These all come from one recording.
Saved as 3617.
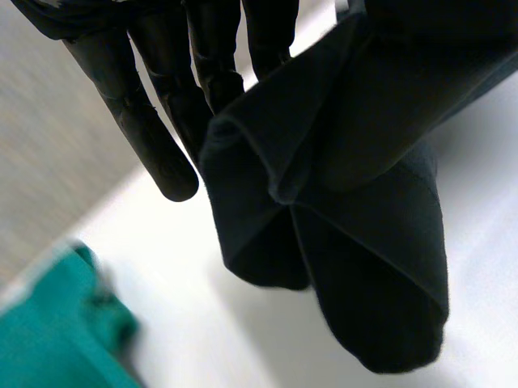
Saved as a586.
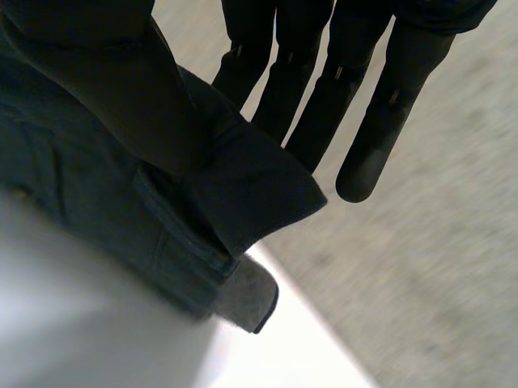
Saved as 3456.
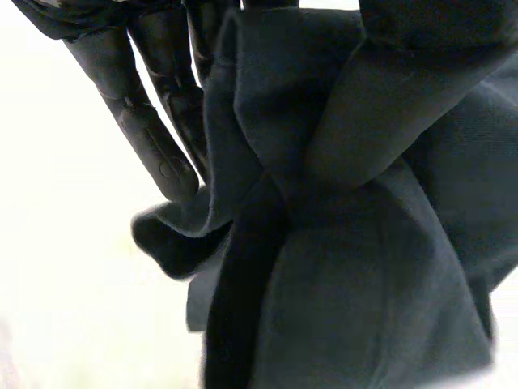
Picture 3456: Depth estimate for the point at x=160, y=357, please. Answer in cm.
46.3 cm.
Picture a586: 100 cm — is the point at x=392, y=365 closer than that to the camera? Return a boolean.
True
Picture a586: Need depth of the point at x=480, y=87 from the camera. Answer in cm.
48.6 cm.
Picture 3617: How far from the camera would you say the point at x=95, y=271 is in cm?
31.4 cm.
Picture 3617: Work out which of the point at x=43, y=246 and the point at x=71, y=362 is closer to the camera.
The point at x=71, y=362.
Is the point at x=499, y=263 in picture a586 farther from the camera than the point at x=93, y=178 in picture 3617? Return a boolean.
False
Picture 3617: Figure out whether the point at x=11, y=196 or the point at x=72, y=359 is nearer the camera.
The point at x=72, y=359.
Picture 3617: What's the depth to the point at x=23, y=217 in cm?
51.1 cm.
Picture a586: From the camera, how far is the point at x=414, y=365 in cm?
47.0 cm.
